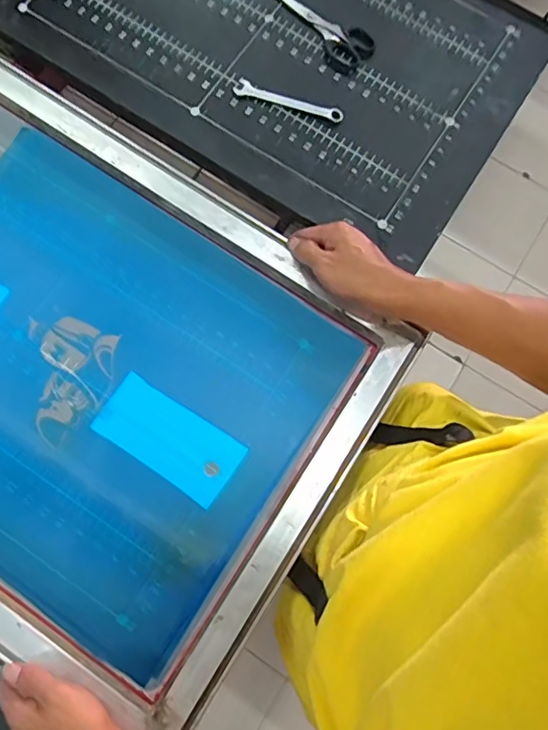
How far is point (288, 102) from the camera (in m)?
0.605
